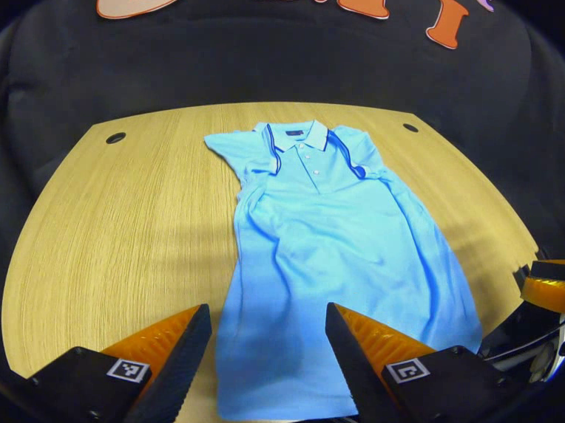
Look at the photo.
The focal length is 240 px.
1. Which has the larger distance to the camera, the light wooden counter at [106, 240] or the surface at [441, 345]? Answer in a sentence.
The light wooden counter at [106, 240] sits farther back.
2. Give the depth of the sky-blue short-sleeved polo shirt at [328, 255] relative to the camera. Answer in a sentence.
The camera is 287 mm from the sky-blue short-sleeved polo shirt at [328, 255].
3. Is it the surface at [446, 325] or the surface at [123, 137] that's closer to the camera? Answer in a sentence.
The surface at [446, 325] sits closer.
4. Is the surface at [370, 344] nearer than 140 mm to the camera or not?
yes
5. Along the viewing direction, how far away is the surface at [361, 235]? Tell me briefly.
Around 318 mm.
